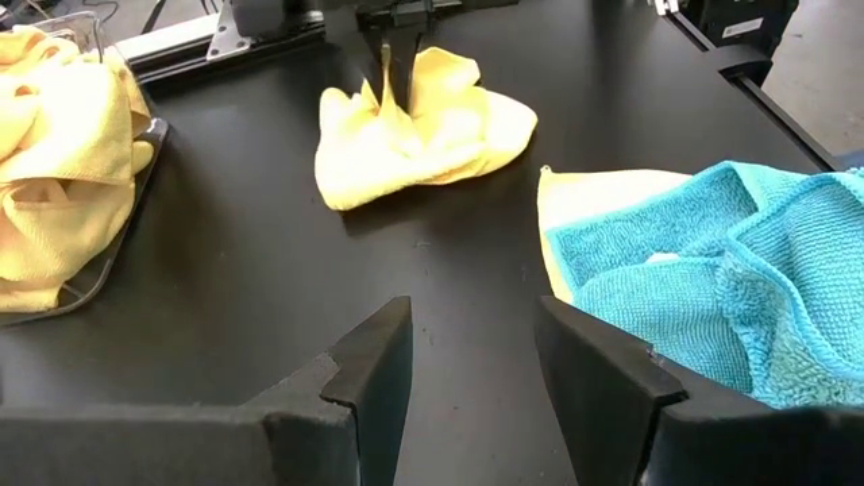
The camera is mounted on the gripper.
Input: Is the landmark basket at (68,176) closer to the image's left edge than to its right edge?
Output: yes
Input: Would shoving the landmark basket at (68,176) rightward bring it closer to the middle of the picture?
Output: yes
